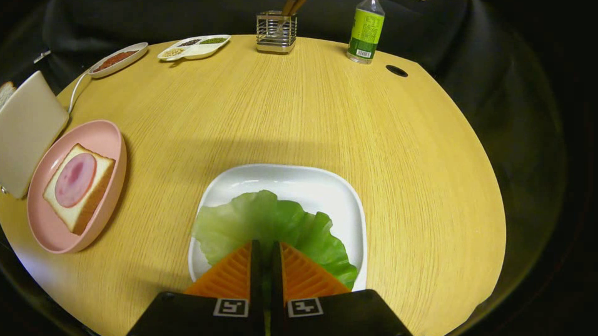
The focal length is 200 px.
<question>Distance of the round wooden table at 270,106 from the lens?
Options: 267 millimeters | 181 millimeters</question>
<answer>267 millimeters</answer>
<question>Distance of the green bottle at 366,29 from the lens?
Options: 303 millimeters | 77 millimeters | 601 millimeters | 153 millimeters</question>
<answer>303 millimeters</answer>
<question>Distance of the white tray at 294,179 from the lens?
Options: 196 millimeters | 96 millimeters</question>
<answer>196 millimeters</answer>
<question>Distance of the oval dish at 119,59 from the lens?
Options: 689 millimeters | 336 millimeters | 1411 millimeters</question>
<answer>336 millimeters</answer>
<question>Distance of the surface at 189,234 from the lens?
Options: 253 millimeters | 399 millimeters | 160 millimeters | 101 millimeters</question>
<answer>160 millimeters</answer>
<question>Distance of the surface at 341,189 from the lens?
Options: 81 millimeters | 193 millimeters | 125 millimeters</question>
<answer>193 millimeters</answer>
